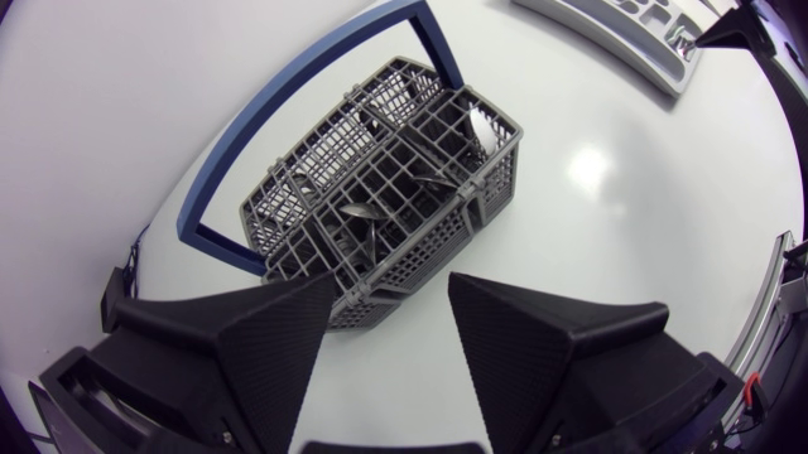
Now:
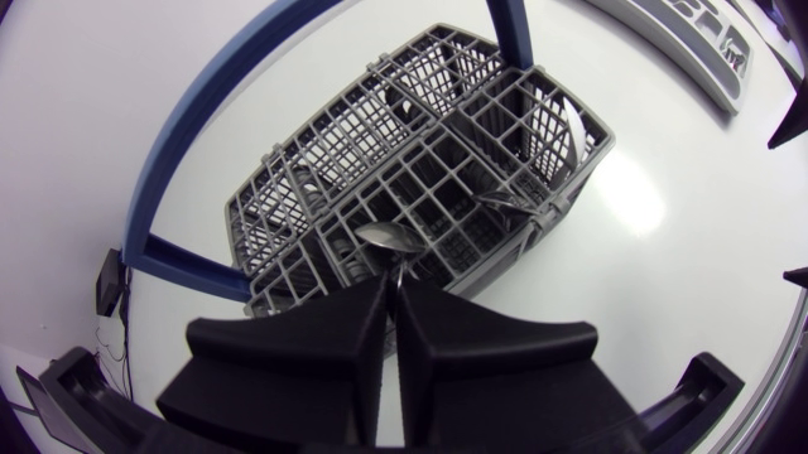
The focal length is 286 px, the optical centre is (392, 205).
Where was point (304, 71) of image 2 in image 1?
hidden
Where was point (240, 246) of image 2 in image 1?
[254, 237]
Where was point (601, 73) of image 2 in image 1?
[545, 76]
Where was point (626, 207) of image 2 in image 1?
[567, 186]
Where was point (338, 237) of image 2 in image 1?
[329, 222]
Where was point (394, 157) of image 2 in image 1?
[365, 160]
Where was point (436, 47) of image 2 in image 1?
[395, 75]
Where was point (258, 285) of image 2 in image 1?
[270, 262]
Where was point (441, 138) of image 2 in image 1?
[396, 145]
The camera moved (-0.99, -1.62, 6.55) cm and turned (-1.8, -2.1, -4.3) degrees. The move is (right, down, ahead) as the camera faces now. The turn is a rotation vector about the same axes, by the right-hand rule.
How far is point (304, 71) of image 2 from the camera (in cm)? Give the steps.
Same point in image 1: hidden, so can't triangulate
Estimated depth ~ 42.5 cm
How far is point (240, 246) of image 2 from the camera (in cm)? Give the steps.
Same point in image 1: (254, 237)
Lens distortion: too large to triangulate
Estimated depth ~ 17.2 cm
